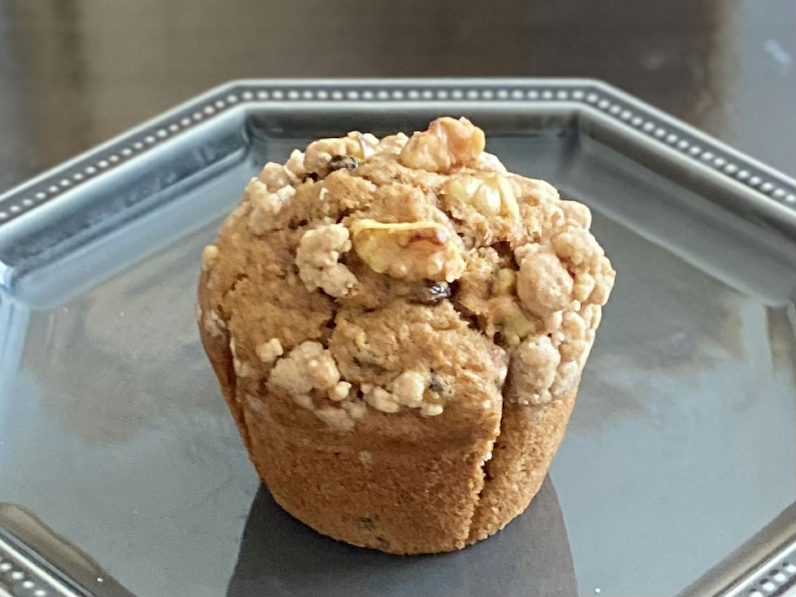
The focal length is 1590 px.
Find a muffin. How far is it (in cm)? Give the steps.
Location: (400, 334)
Endpoints: (400, 134), (403, 551)
Apparent size = √((403 - 400)² + (551 - 134)²) = 417 px
Physical size ≈ 7.8 cm
Depth = focal length · physical size / apparent size = 1590 · 7.8 / 417 = 29.7 cm
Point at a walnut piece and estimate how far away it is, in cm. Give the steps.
Location: (409, 250)
Endpoints: (353, 238), (464, 262)
Apparent size = √((464 - 353)² + (262 - 238)²) = 114 px
Physical size ≈ 2.1 cm
Depth = focal length · physical size / apparent size = 1590 · 2.1 / 114 = 29.3 cm
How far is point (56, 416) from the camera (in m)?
0.345
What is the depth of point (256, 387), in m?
0.300
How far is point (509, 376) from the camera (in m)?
0.295
